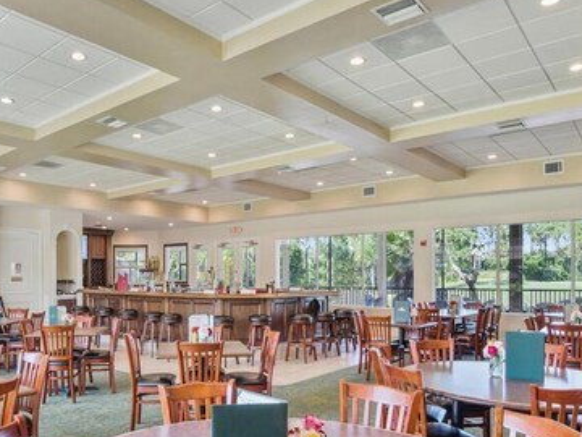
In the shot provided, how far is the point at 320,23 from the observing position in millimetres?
4379

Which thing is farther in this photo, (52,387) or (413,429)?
(52,387)

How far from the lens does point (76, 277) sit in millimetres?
13025

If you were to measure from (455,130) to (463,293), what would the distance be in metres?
5.64

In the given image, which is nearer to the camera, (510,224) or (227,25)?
(227,25)

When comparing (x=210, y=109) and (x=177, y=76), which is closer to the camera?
(x=177, y=76)

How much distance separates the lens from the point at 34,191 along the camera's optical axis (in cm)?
1093

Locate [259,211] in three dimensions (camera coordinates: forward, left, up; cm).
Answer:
(1475, 94, 17)

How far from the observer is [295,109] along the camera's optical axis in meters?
6.48

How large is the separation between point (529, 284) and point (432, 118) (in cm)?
563

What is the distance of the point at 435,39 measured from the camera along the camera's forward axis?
5.33 meters

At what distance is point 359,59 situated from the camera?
18.5ft

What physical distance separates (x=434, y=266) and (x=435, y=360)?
7.89m

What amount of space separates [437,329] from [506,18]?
4.46 m

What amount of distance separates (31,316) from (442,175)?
799 centimetres

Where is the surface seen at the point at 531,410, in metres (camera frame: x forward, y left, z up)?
(2.87, -1.22, -1.00)

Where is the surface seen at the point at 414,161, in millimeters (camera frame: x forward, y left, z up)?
(9414, -1994, 918)

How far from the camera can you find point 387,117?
25.1ft

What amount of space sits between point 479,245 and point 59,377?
9454mm

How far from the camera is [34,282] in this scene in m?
12.0

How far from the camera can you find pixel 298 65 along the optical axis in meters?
5.30

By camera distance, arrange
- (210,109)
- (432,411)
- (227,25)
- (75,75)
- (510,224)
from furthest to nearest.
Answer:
(510,224), (210,109), (75,75), (227,25), (432,411)

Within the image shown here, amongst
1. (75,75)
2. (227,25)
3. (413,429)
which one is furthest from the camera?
(75,75)
